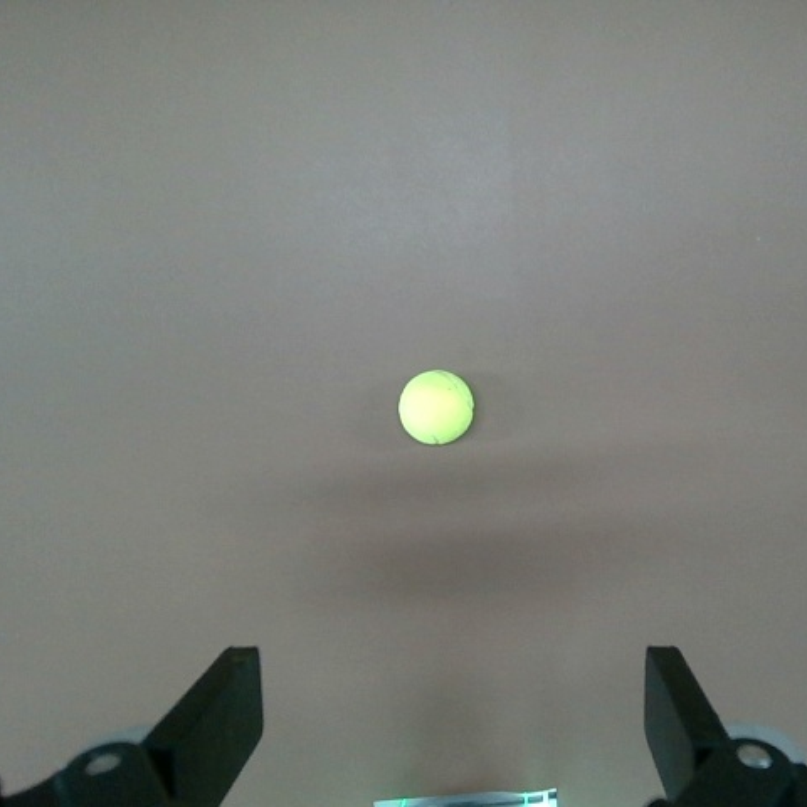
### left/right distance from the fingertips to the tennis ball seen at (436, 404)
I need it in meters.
Left 0.043 m.

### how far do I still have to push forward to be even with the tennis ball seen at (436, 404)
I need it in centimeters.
40.9 cm.

